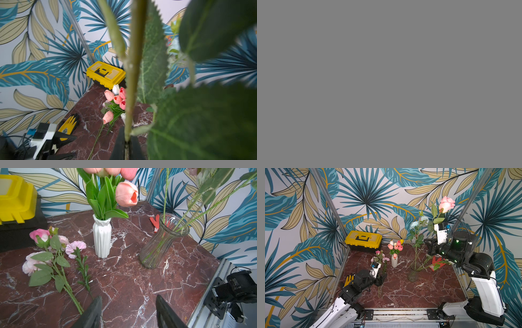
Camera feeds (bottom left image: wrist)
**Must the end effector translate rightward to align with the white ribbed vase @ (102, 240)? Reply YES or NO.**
NO

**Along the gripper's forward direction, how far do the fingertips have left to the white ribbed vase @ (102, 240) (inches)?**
8.8in

